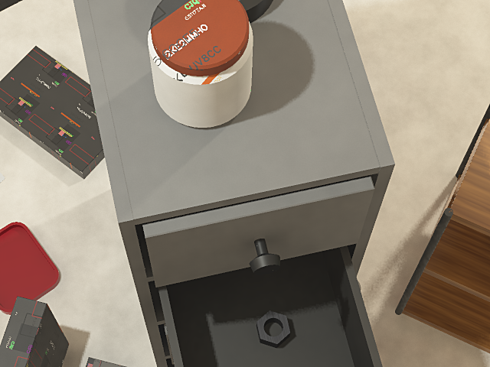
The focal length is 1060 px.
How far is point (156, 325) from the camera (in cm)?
113.4
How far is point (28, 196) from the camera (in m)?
1.516
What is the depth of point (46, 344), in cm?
130.1
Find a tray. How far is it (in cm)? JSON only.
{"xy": [23, 267], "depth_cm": 147.0}
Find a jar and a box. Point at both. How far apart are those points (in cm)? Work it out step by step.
Jar: at (201, 60), depth ≈ 79.6 cm
Box: at (53, 110), depth ≈ 154.1 cm
Offset in the image plane ≈ 24.8 cm
Depth offset = 154.1 − 79.6 = 74.5 cm
Total distance = √(offset in the image plane² + depth offset²) = √(24.8² + 74.5²) = 78.5 cm
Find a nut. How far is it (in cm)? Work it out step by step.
Location: (272, 319)
Edges: (257, 324), (289, 334)
Apparent size = √((289 − 257)² + (334 − 324)²) = 34 px
Physical size ≈ 3.6 cm
Distance = focal length × physical size / apparent size = 1060 × 3.6 / 34 = 112.2 cm
